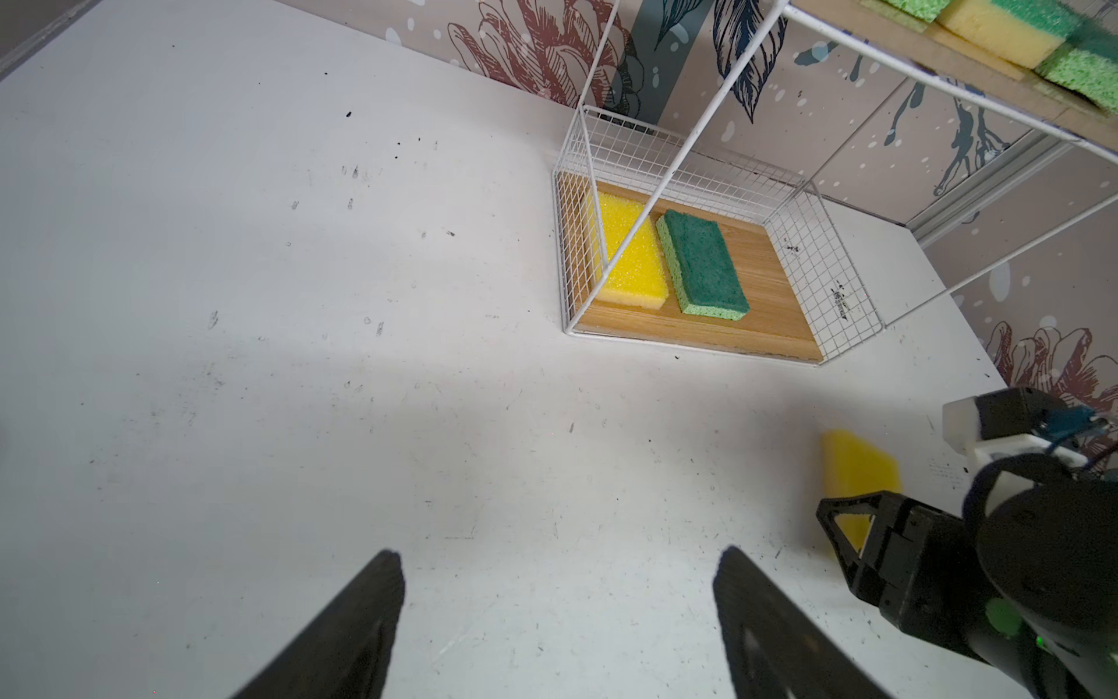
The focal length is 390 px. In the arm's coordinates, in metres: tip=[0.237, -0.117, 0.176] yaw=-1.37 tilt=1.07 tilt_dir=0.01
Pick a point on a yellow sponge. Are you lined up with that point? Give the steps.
Yellow sponge: pixel (638, 280)
Spot straight below the gripper: (454, 594)
Error right in the picture ~ 0.128 m
Error up in the picture ~ 0.227 m
Picture right, in the arm's axes = (cos(yaw), sin(yaw)) = (cos(-1.37), sin(-1.37)) = (0.199, -0.980)
Picture up, in the arm's axes = (-sin(yaw), cos(yaw)) = (0.980, 0.199)
Move = error right * picture right + error up * picture up = 0.128 * (0.199, -0.980) + 0.227 * (0.980, 0.199) = (0.248, -0.080) m
Target = tip + move = (0.237, -0.117) + (0.248, -0.080) = (0.485, -0.197) m
Distance to move = sqrt(0.248**2 + (-0.080)**2) = 0.261 m
Lined up (within 0.02 m)? 0.261 >= 0.02, so no
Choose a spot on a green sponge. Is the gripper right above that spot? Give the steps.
Green sponge: pixel (704, 275)
Spot straight below the gripper: (454, 594)
Error right in the picture ~ 0.206 m
Error up in the picture ~ 0.254 m
Picture right, in the arm's axes = (cos(yaw), sin(yaw)) = (cos(-1.37), sin(-1.37)) = (0.199, -0.980)
Picture up, in the arm's axes = (-sin(yaw), cos(yaw)) = (0.980, 0.199)
Move = error right * picture right + error up * picture up = 0.206 * (0.199, -0.980) + 0.254 * (0.980, 0.199) = (0.290, -0.151) m
Target = tip + move = (0.237, -0.117) + (0.290, -0.151) = (0.527, -0.268) m
Distance to move = sqrt(0.290**2 + (-0.151)**2) = 0.327 m
Lined up (within 0.02 m)? 0.327 >= 0.02, so no
